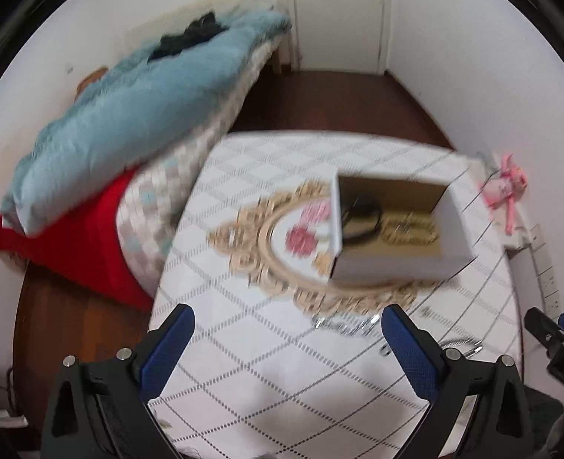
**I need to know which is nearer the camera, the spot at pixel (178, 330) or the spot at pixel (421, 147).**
spot at pixel (178, 330)

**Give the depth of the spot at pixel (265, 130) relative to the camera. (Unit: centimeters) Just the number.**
122.7

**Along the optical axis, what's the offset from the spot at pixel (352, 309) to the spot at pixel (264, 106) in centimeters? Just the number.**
116.1

